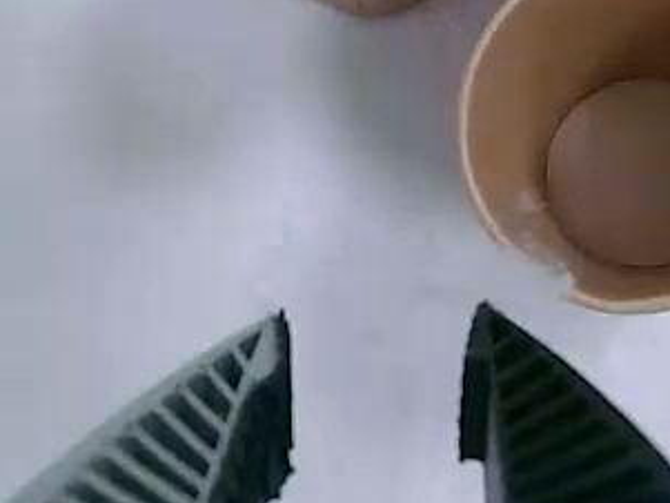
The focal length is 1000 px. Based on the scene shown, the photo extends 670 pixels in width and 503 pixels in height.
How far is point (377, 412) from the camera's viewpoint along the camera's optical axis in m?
0.29

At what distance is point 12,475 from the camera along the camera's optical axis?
32.5cm

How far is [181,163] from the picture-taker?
32.1 centimetres

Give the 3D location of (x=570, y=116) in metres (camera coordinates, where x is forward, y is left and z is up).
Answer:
(0.281, -0.067, 0.038)

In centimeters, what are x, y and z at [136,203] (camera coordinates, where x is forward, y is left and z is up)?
(32.4, 6.4, 1.5)

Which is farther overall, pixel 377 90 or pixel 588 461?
pixel 377 90

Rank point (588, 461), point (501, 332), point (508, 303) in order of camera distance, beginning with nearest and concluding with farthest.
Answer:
1. point (588, 461)
2. point (501, 332)
3. point (508, 303)

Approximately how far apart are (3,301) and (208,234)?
7.4cm

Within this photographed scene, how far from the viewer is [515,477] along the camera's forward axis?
102 millimetres

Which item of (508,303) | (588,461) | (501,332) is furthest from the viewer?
(508,303)

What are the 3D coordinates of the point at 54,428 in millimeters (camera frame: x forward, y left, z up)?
(323, 88, -55)

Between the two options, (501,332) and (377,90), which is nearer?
(501,332)

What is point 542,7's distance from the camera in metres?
0.22

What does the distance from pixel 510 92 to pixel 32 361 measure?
18.1 centimetres

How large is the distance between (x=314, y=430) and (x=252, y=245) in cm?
5.9

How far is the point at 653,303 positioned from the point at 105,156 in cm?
19.8

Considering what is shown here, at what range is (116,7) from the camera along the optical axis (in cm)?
33.6

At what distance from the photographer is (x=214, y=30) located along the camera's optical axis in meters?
0.32

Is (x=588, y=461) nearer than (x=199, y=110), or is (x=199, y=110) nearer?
(x=588, y=461)

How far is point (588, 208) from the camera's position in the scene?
27.7 centimetres

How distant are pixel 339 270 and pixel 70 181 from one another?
98 mm

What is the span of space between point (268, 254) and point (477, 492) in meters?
0.09

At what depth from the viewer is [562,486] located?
100 mm
